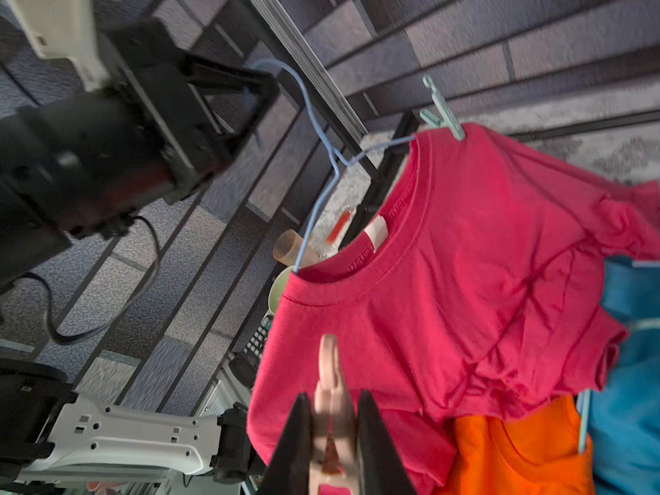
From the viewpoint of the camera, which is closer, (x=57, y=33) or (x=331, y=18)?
(x=57, y=33)

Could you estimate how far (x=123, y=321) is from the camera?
600 millimetres

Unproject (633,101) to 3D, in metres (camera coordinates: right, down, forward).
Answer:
(0.448, -0.201, 0.407)

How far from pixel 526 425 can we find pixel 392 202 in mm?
232

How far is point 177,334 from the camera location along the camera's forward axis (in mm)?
673

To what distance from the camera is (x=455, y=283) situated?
266mm

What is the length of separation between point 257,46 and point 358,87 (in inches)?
10.81

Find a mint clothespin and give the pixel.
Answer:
(444, 113)

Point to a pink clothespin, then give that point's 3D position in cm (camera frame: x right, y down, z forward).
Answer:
(329,369), at (0.0, 3.5, 8.6)

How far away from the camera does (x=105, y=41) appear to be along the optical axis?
0.121 meters

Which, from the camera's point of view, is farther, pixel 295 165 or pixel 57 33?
pixel 295 165

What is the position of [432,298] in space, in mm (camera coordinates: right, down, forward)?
(95, 44, 257)

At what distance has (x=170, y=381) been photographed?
0.680 metres

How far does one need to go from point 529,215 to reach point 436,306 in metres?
0.122

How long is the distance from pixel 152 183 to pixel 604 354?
0.329 meters

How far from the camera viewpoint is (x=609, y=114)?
16.57 inches

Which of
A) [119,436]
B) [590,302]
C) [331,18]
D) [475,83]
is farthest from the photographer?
[331,18]

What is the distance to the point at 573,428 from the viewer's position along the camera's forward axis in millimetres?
213

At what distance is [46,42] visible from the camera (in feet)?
0.454
